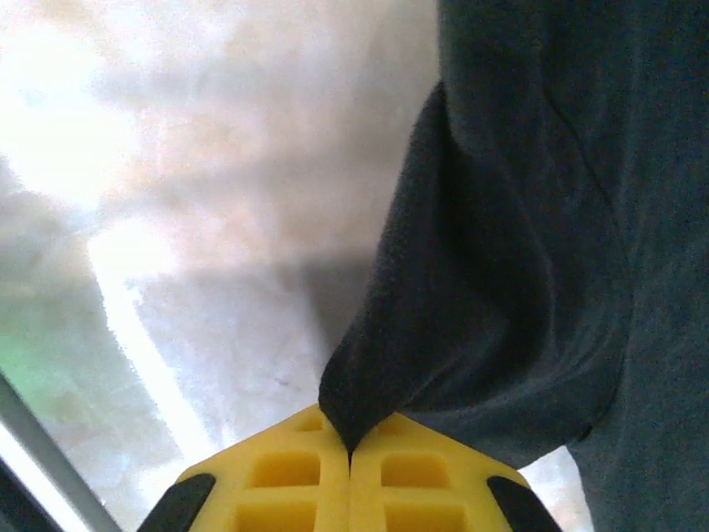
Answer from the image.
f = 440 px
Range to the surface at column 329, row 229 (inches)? 5.8 inches
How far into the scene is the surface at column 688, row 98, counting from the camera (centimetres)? 16.7 centimetres
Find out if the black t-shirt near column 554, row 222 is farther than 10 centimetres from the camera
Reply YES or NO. YES
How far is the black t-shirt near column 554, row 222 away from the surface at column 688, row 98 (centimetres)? 7.0 centimetres
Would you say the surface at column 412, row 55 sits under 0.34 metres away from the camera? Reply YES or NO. YES
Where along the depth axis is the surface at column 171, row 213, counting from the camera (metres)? 0.132 metres
